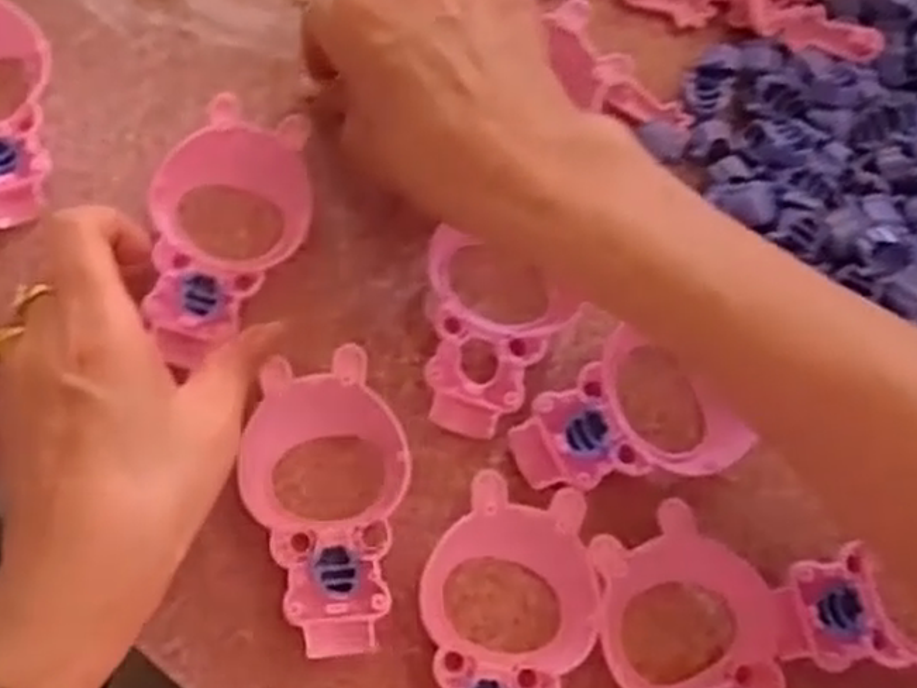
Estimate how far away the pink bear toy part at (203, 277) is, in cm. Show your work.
Opposite edges: (302, 117), (146, 321)
Real span ~ 9.9 cm
Apparent span = sqrt((302 - 146)**2 + (321 - 117)**2) = 257 px
Focal length ~ 1000 px
Distance from the camera = focal length * real span / apparent span = 1000 * 9.9 / 257 = 38.5 cm
